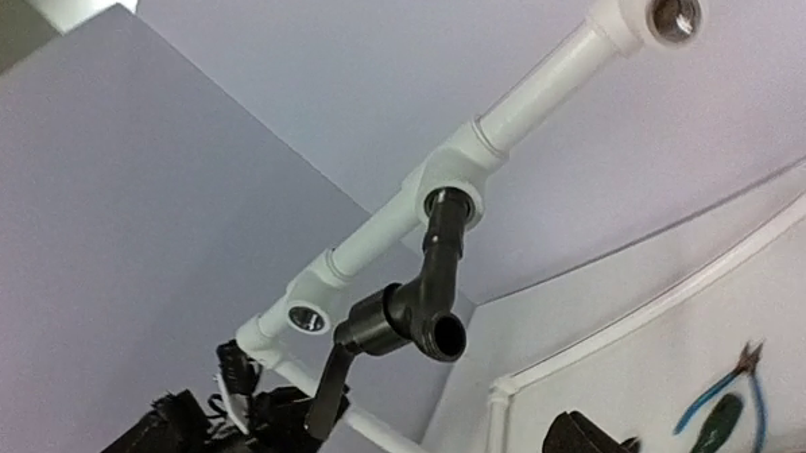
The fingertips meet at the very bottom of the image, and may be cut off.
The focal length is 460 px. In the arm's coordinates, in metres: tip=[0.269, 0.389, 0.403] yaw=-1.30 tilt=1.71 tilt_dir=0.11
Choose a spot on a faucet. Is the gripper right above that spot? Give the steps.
Faucet: pixel (418, 304)
Spot straight below the gripper: below the image
Gap right in the image ≈ 0.009 m
Gap up in the image ≈ 0.096 m
Image right, in the arm's axes = (cos(yaw), sin(yaw)) = (cos(-1.30), sin(-1.30)) = (0.267, -0.964)
Image up, in the arm's axes = (-sin(yaw), cos(yaw)) = (0.964, 0.267)
Move = gap right · image right + gap up · image up = 0.009 · (0.267, -0.964) + 0.096 · (0.964, 0.267) = (0.095, 0.017) m
Goal = tip + move = (0.269, 0.389) + (0.095, 0.017) = (0.364, 0.406) m
Length of the move = √(0.095² + 0.017²) = 0.097 m
Lined up (within 0.02 m)? 0.097 ≥ 0.02, so no
